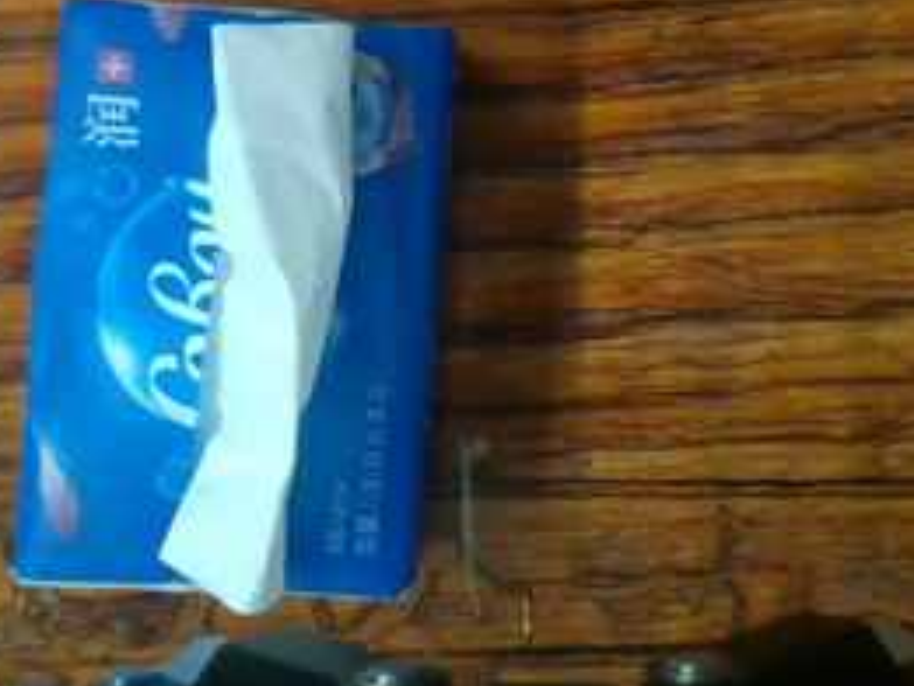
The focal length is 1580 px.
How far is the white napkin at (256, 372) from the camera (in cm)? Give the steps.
Real size ≈ 13.2 cm
Opposite edges: (233, 606), (293, 21)
Apparent size = √((293 − 233)² + (606 − 21)²) = 588 px
Depth = focal length × real size ÷ apparent size = 1580 × 13.2 ÷ 588 = 35.5 cm
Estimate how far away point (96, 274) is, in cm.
37.4
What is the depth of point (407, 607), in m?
0.418
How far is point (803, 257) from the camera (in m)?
0.421
